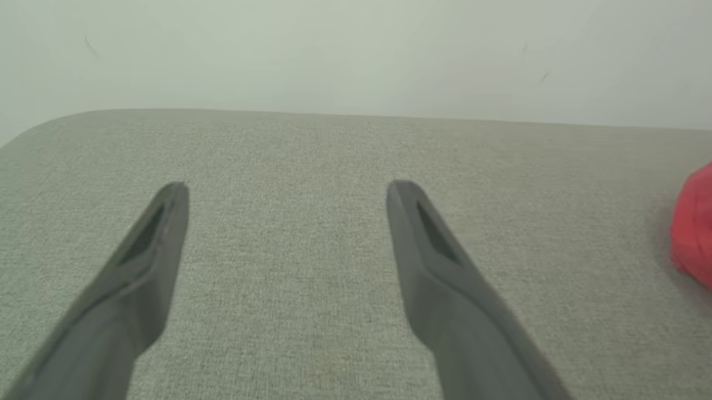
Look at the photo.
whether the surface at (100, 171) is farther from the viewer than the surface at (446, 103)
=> No.
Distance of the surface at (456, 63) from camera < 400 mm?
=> No.
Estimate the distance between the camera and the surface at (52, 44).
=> 588 mm.
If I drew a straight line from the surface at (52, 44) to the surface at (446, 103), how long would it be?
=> 517 mm.
